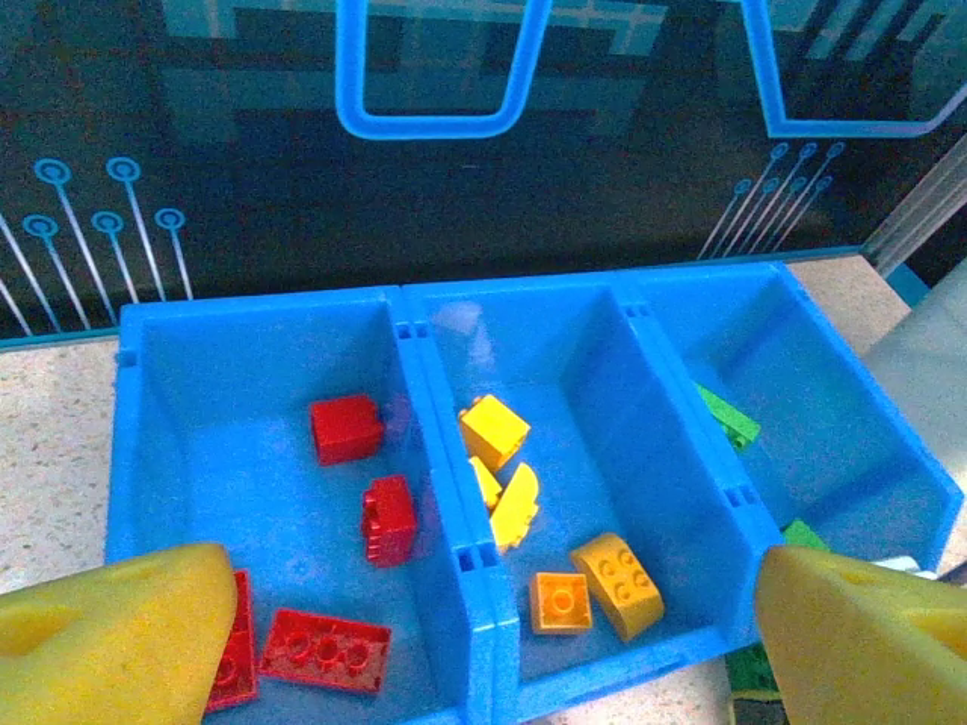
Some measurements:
(1) Check whether the width of the orange-yellow brick at 620,582 is under 80 millimeters. Answer in JSON.
Solution: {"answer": true}
(2) How far from the orange-yellow brick at 620,582 is the blue bin at 219,376 (millimeters)? Answer in JSON.
Solution: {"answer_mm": 278}
